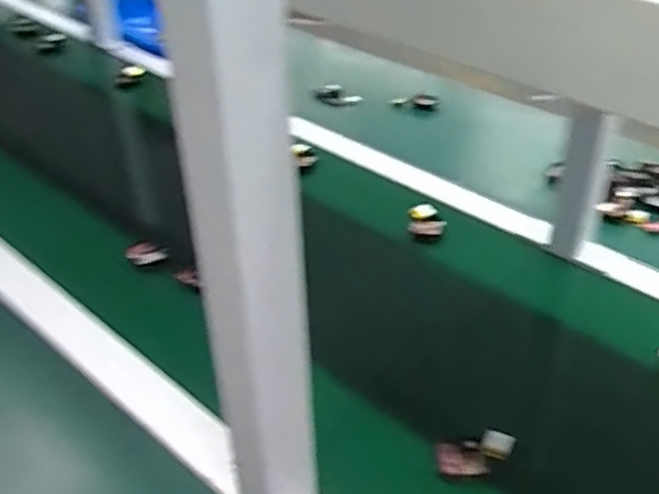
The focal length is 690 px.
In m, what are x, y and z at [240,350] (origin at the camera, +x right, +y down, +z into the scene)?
(-0.052, 0.062, 0.425)

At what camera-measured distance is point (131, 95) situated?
3.922 feet

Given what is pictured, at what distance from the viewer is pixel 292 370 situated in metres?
0.44

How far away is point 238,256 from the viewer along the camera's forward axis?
0.38m

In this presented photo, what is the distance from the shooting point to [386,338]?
0.73 meters

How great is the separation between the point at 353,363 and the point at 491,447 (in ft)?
0.70

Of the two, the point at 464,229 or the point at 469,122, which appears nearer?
the point at 464,229

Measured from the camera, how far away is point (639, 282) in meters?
0.73

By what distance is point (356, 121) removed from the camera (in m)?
1.14

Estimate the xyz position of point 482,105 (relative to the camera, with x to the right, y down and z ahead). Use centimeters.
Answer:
(24.6, -22.8, 107.4)

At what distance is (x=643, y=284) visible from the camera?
2.372 ft

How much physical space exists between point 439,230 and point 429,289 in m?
0.10

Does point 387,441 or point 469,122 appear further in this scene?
point 469,122

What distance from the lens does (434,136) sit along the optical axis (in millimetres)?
1130

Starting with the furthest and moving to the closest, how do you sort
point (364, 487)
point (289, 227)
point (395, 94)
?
point (395, 94) → point (364, 487) → point (289, 227)

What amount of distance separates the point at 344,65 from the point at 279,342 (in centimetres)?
70.4

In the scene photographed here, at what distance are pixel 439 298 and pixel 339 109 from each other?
0.49m

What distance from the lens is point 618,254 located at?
0.73 metres

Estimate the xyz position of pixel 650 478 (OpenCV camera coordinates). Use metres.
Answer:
(0.394, 0.286, 0.812)

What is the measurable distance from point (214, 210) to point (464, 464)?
30.1cm

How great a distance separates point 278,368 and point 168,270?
34.6 cm

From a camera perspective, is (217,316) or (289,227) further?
(217,316)

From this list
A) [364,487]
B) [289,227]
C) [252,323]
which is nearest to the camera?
[289,227]
